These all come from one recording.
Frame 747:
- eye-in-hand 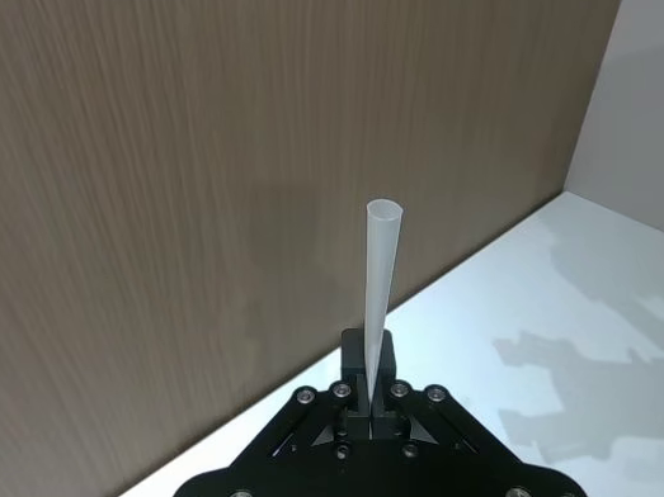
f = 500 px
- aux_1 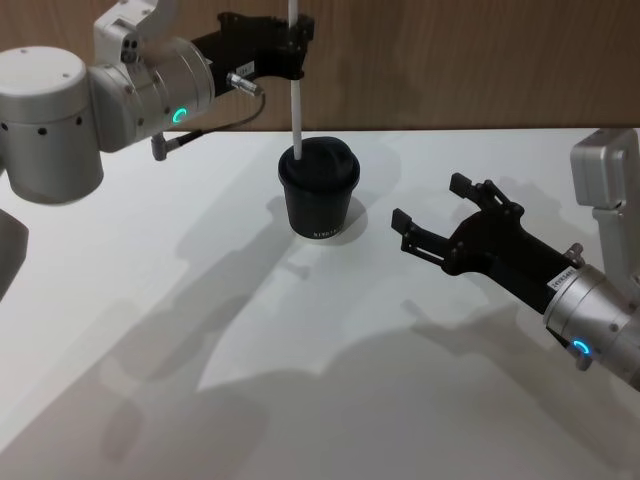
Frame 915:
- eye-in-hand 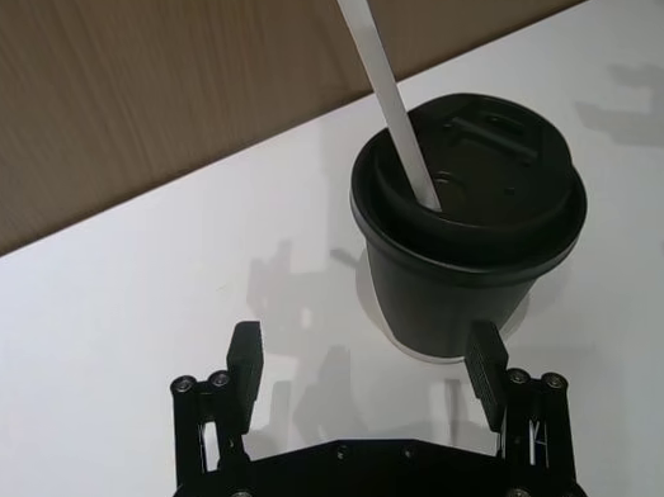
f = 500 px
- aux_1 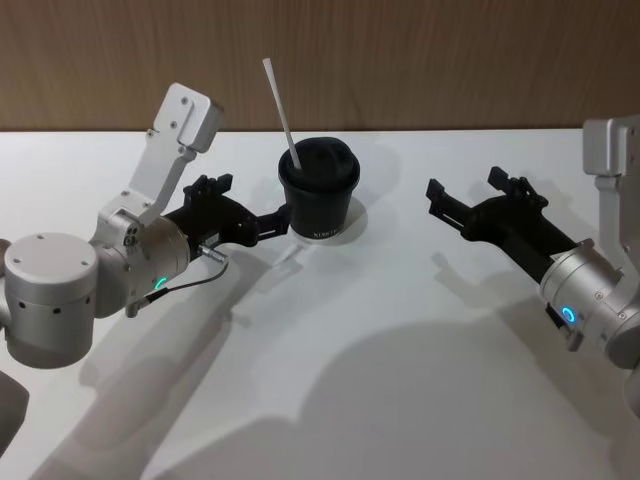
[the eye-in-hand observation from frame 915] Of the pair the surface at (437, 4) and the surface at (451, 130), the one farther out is the surface at (437, 4).
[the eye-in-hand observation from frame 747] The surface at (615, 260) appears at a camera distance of 61.3 cm.
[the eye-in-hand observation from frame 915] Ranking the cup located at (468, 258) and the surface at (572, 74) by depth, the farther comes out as the surface at (572, 74).
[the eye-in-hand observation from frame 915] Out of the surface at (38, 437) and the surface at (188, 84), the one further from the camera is the surface at (188, 84).
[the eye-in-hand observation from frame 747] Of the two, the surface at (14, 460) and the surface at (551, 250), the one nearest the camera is the surface at (14, 460).
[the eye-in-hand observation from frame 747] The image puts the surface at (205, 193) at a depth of 30.3 cm.
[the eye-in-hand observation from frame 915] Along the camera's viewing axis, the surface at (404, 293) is 19.4 cm out.
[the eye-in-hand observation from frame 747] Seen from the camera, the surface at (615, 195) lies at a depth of 68.0 cm.
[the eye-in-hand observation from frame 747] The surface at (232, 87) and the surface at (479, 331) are 35.9 cm apart.
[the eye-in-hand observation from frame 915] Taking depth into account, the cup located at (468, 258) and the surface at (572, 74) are 33.7 cm apart.
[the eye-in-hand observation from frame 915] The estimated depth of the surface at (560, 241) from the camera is 17.4 cm.
